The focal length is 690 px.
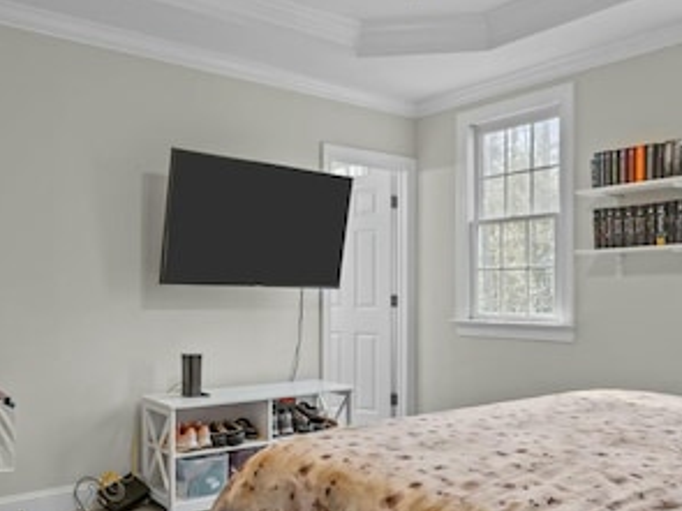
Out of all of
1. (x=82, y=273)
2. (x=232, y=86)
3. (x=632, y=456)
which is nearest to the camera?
(x=632, y=456)

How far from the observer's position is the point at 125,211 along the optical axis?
375 centimetres

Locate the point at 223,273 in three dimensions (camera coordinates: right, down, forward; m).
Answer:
(-0.68, 0.11, 3.87)

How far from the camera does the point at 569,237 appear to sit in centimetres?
425

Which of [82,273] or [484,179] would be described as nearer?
[82,273]

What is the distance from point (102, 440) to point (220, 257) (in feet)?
3.90

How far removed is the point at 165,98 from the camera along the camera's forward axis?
12.9ft

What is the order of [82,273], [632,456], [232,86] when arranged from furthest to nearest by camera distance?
1. [232,86]
2. [82,273]
3. [632,456]

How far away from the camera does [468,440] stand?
1942 mm

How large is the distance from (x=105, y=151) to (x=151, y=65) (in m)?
0.58

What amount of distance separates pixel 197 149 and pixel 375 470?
9.30 ft

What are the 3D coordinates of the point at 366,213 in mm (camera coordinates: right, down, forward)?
(177, -304, 5296)

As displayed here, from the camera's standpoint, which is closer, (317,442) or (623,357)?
(317,442)

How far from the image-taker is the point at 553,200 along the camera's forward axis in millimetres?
4420

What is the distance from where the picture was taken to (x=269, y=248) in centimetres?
408

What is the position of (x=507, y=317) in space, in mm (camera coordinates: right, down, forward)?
(1073, 419, 4578)

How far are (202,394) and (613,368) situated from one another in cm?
232

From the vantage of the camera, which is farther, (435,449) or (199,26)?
(199,26)

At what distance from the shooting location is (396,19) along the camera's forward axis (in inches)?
162

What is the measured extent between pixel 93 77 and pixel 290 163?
1.32 meters

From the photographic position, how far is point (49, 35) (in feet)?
11.6

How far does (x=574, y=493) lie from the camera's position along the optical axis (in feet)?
4.83

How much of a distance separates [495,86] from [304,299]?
6.15 ft
